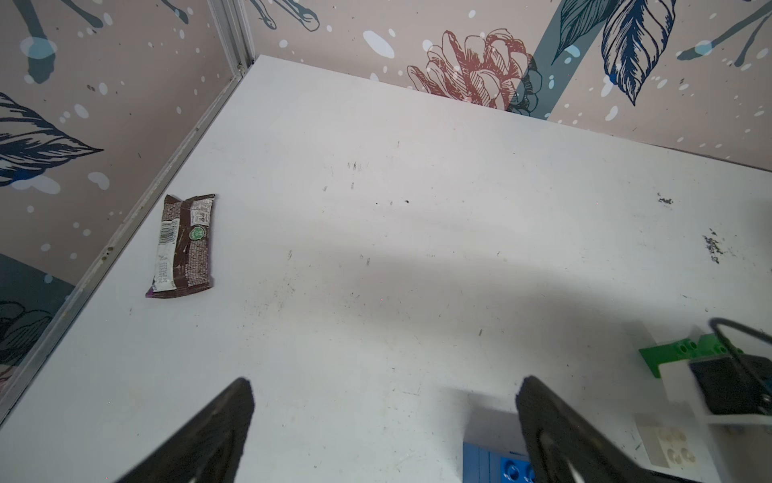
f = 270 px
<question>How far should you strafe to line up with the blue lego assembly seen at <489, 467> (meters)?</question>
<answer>Approximately 0.094 meters right.</answer>
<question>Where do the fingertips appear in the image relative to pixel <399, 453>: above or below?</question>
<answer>In the image, the fingertips are above pixel <399, 453>.</answer>
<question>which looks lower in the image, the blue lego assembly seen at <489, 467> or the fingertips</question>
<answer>The blue lego assembly seen at <489, 467> is lower in the image.</answer>
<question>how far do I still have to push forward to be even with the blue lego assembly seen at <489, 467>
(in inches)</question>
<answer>Something like 2.6 inches.</answer>
